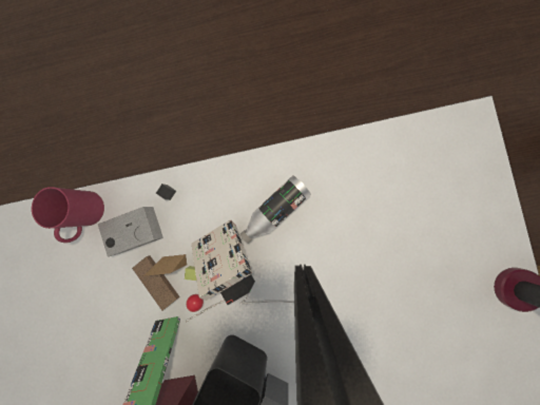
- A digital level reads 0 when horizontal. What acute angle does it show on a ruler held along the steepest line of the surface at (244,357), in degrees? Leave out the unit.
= 90
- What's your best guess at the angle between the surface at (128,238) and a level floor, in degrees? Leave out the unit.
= 0
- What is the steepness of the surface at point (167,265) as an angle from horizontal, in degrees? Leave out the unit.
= 72
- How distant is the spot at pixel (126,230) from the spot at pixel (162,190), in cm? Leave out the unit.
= 12.7
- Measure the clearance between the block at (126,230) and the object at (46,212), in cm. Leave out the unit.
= 2.8
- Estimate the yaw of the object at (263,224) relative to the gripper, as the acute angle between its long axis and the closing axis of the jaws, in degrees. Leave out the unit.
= 44
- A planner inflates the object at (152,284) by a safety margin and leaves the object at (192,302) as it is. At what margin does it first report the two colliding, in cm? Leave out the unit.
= 2.6
